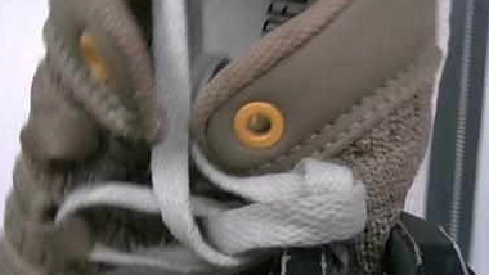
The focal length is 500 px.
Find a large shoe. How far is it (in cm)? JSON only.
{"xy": [232, 89], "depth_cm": 7.5}
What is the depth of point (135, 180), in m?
0.088
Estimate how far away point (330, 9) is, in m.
0.079
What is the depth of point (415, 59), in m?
0.089
